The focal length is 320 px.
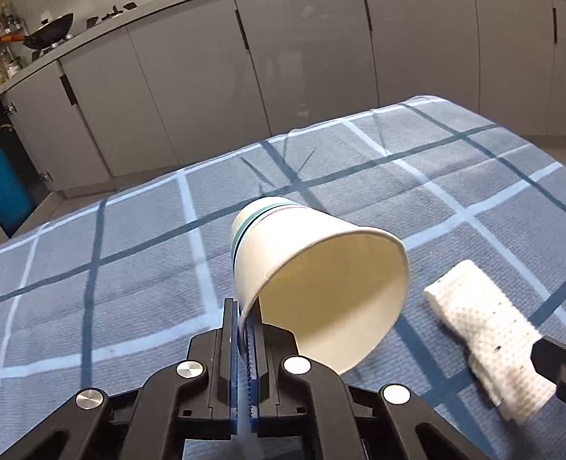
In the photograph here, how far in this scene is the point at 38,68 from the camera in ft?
3.296

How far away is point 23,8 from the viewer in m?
1.194

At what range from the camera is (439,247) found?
0.721 ft

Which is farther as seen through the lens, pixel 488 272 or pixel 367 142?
pixel 367 142

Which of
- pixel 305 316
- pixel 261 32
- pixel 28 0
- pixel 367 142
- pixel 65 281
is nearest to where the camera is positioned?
pixel 305 316

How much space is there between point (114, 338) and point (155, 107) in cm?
118.1

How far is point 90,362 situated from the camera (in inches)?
7.36

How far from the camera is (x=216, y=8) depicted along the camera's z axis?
89.5 cm

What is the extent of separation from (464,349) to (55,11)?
230.1 centimetres

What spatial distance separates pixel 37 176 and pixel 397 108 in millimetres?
1850

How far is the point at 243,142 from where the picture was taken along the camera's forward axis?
1251mm

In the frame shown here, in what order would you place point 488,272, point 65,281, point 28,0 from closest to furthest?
point 488,272, point 65,281, point 28,0

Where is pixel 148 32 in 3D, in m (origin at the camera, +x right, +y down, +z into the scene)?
(-0.469, -0.730, 0.948)

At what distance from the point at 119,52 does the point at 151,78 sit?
177 mm

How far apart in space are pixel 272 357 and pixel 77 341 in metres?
0.198

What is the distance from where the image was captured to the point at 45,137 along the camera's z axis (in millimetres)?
1251

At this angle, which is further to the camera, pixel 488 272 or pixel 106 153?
pixel 106 153

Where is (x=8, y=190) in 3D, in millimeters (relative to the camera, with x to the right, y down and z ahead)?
(-1416, -204, 1222)

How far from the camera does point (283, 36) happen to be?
95.8cm

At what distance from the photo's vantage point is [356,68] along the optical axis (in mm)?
1010

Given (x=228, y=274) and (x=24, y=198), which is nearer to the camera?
(x=228, y=274)

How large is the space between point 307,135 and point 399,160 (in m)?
0.116

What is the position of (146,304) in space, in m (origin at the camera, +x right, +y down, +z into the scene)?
(-0.101, 0.056, 0.223)
